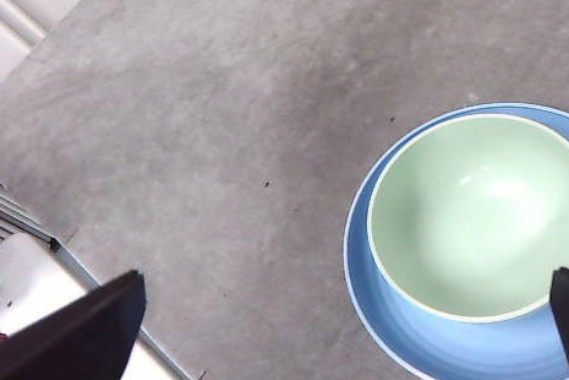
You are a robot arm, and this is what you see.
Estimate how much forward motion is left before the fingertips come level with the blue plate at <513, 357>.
around 16 centimetres
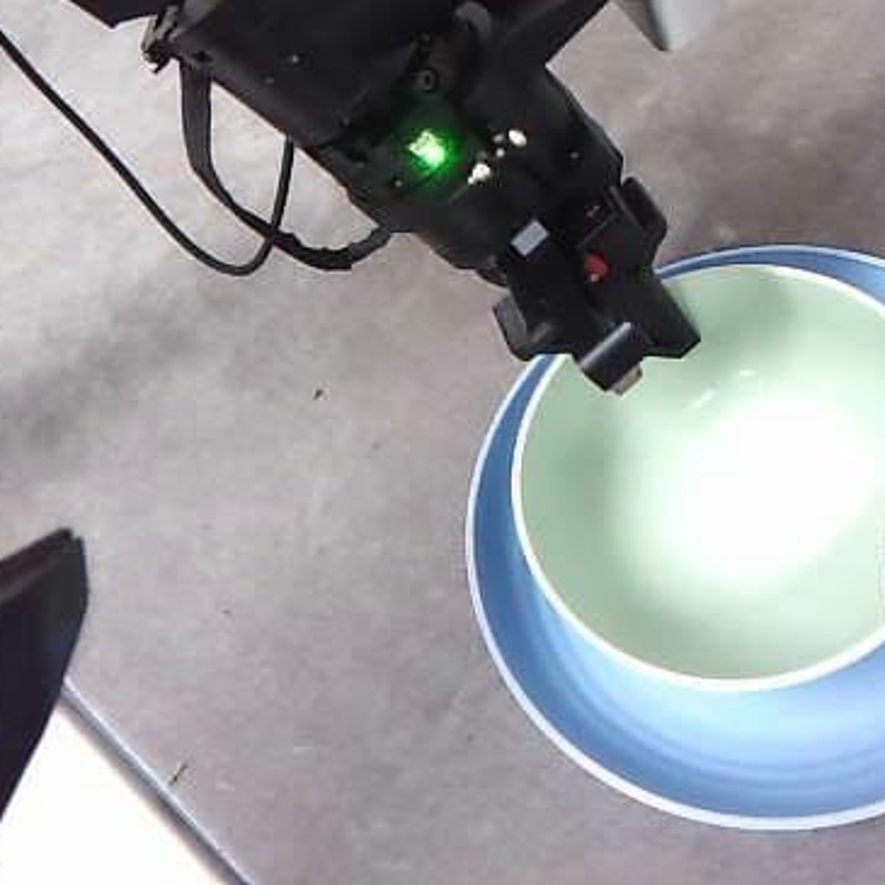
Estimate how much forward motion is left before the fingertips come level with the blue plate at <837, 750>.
around 15 centimetres
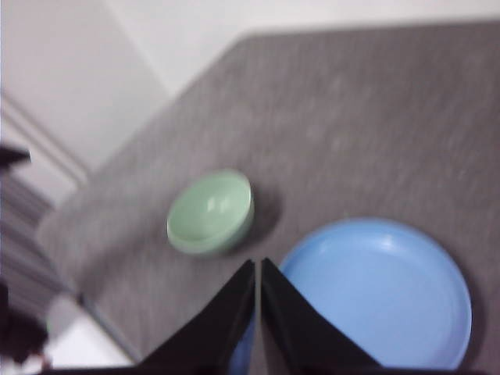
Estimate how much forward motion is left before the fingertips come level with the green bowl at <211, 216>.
around 40 centimetres
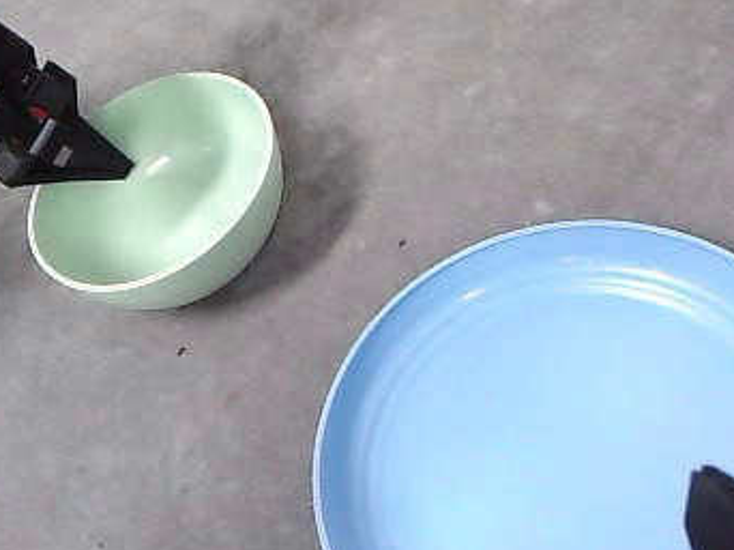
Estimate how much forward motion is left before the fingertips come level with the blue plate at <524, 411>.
around 24 centimetres
